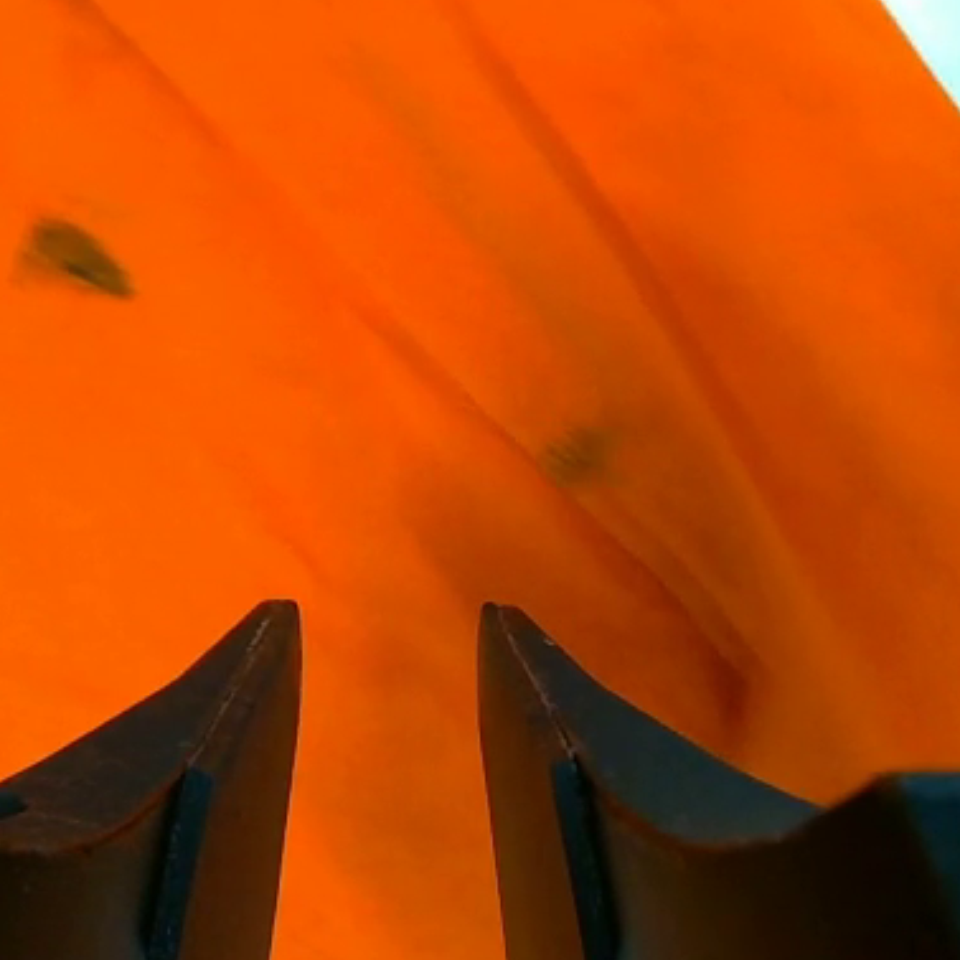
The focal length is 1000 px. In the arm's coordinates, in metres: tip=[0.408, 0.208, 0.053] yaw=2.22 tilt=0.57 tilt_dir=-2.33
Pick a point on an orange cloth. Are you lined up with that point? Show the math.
Orange cloth: at (587, 283)
Spot straight below the gripper: (413, 524)
Offset right in the image ≈ 0.030 m
Offset up in the image ≈ 0.046 m
Image right, in the arm's axes = (cos(yaw), sin(yaw)) = (cos(2.22), sin(2.22)) = (-0.605, 0.797)
Image up, in the arm's axes = (-sin(yaw), cos(yaw)) = (-0.797, -0.605)
Move = offset right * image right + offset up * image up = 0.030 * (-0.605, 0.797) + 0.046 * (-0.797, -0.605) = (-0.055, -0.004) m
New position = tip + move = (0.408, 0.208) + (-0.055, -0.004) = (0.353, 0.204) m
Length of the move = sqrt((-0.055)^2 + (-0.004)^2) = 0.055 m
Lined up (within 0.02 m)? 0.055 >= 0.02, so no
